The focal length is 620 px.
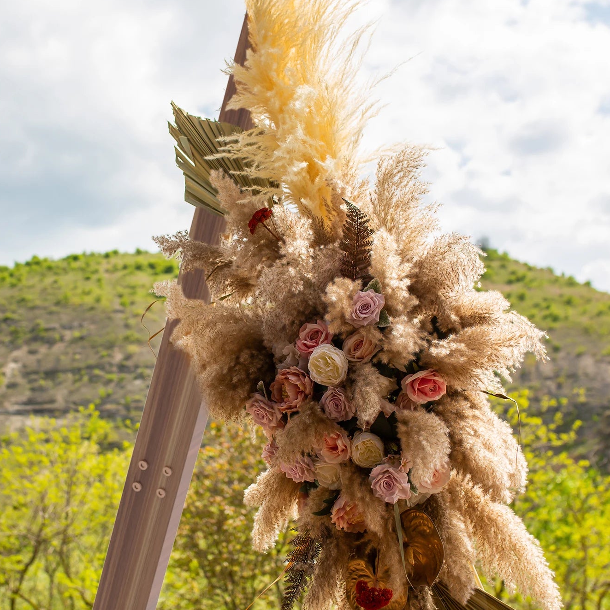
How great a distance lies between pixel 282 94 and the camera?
41.7 inches

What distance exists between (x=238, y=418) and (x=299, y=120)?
0.50m

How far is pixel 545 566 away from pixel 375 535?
0.26 metres

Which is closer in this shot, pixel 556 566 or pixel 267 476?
pixel 267 476

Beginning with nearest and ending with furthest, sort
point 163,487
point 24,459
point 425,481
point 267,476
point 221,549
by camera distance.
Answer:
point 425,481, point 267,476, point 163,487, point 221,549, point 24,459

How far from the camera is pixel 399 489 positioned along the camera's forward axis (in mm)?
882

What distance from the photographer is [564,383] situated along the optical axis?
315 inches

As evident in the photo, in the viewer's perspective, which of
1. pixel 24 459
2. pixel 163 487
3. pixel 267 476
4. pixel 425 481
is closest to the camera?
pixel 425 481

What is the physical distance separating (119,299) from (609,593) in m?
6.97

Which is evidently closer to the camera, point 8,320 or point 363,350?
point 363,350

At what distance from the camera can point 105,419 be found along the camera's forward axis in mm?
7720

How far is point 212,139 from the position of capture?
1.18 meters

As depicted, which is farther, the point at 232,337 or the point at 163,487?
the point at 163,487

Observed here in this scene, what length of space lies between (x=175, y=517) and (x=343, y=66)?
94 cm

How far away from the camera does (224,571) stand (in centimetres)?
354

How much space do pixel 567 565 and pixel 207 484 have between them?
86.6 inches

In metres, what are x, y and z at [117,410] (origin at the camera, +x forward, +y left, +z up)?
(7.69, 2.36, -1.33)

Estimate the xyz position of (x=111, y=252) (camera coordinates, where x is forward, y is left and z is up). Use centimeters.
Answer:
(950, 300, 81)

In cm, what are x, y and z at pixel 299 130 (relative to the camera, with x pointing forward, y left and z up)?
(101, 1, 28)

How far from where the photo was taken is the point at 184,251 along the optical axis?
1.08 metres

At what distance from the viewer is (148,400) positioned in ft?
4.22

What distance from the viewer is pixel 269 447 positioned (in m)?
1.02

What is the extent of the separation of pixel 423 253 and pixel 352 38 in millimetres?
406
